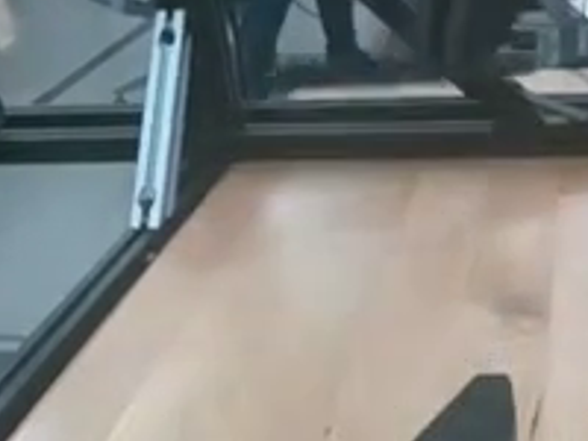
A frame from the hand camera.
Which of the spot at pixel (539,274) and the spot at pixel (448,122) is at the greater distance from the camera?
The spot at pixel (448,122).
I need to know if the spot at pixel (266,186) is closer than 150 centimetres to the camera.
Yes.
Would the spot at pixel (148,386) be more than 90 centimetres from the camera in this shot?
No.
